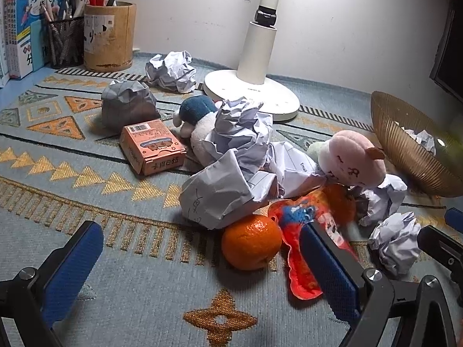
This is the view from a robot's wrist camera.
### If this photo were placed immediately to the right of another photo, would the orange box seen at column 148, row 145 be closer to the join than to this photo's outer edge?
yes

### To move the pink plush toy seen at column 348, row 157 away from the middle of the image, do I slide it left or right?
right

